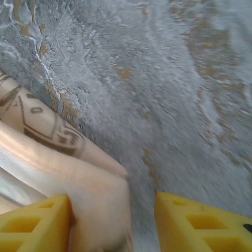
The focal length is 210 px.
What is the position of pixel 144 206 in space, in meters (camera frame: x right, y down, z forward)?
(0.010, 0.046, 0.117)

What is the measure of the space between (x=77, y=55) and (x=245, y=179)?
12.1 centimetres

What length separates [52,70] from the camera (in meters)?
0.113

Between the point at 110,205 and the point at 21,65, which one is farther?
the point at 21,65

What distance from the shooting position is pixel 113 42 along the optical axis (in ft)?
0.384

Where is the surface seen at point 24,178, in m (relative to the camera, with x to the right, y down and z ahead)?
(-0.043, 0.022, 0.083)

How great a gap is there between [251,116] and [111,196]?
96 mm

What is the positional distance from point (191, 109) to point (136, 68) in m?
0.040

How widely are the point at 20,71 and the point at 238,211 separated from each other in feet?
0.488

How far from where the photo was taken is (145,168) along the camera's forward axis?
0.385 ft

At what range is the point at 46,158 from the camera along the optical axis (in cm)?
8.3

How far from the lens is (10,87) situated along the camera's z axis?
0.326 feet

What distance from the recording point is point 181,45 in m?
0.121

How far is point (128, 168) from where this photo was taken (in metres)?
0.116

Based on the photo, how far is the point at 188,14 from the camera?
0.400ft

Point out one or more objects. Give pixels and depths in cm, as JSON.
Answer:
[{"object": "t-shirt", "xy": [21, 136], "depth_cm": 8.4}]

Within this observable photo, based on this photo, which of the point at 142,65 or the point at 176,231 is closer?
the point at 176,231
